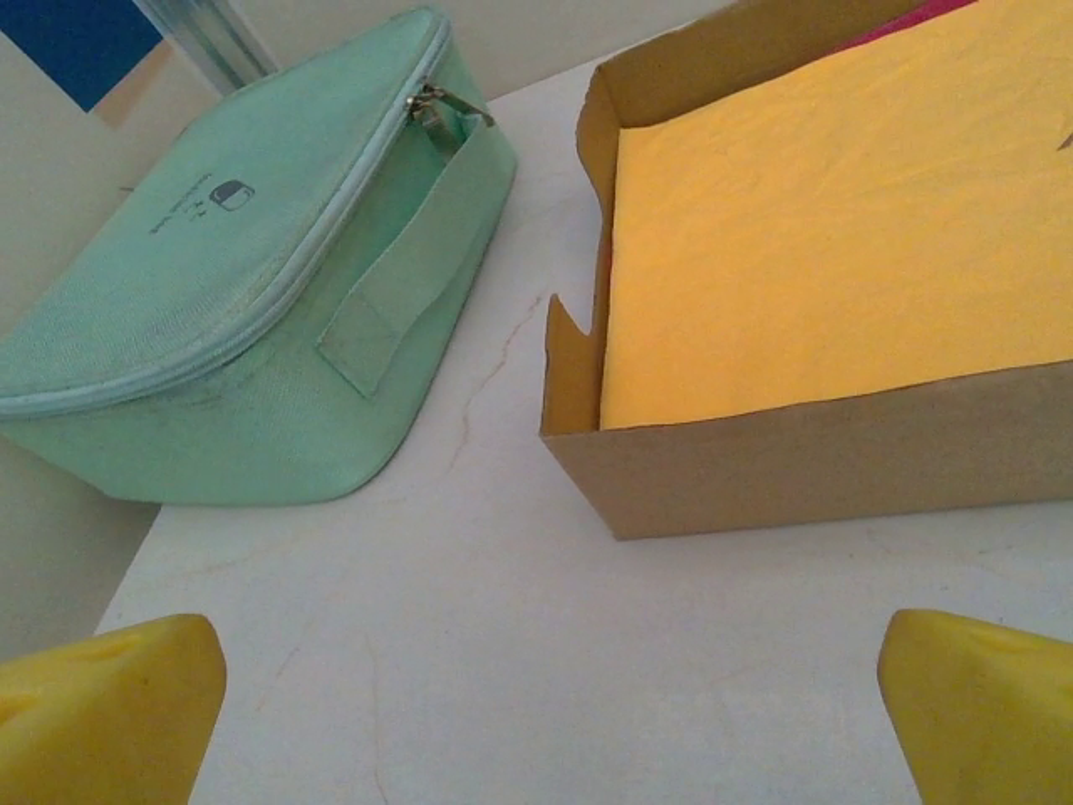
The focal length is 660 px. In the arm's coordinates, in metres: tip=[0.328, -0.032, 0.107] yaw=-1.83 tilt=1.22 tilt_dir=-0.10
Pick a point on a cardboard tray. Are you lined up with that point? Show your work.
Cardboard tray: at (805, 455)
Where the gripper would land if it went straight down: (706, 789)
Error right in the picture ≈ 0.044 m
Error up in the picture ≈ 0.059 m
Picture right, in the arm's axes = (cos(yaw), sin(yaw)) = (cos(-1.83), sin(-1.83)) = (-0.256, -0.967)
Picture up, in the arm's axes = (-sin(yaw), cos(yaw)) = (0.967, -0.256)
Move = error right × picture right + error up × picture up = 0.044 × (-0.256, -0.967) + 0.059 × (0.967, -0.256) = (0.046, -0.058) m
Target = tip + move = (0.328, -0.032) + (0.046, -0.058) = (0.374, -0.090) m
Length of the move = √(0.046² + (-0.058)²) = 0.074 m
Lined up (within 0.02 m)? 0.074 ≥ 0.02, so no
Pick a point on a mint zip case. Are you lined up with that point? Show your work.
Mint zip case: at (253, 321)
Where the gripper would land if it went straight down: (706, 789)
Error right in the picture ≈ -0.112 m
Error up in the picture ≈ 0.134 m
Picture right, in the arm's axes = (cos(yaw), sin(yaw)) = (cos(-1.83), sin(-1.83)) = (-0.256, -0.967)
Picture up, in the arm's axes = (-sin(yaw), cos(yaw)) = (0.967, -0.256)
Move = error right × picture right + error up × picture up = -0.112 × (-0.256, -0.967) + 0.134 × (0.967, -0.256) = (0.158, 0.074) m
Target = tip + move = (0.328, -0.032) + (0.158, 0.074) = (0.486, 0.042) m
Length of the move = √(0.158² + 0.074²) = 0.174 m
Lined up (within 0.02 m)? 0.174 ≥ 0.02, so no
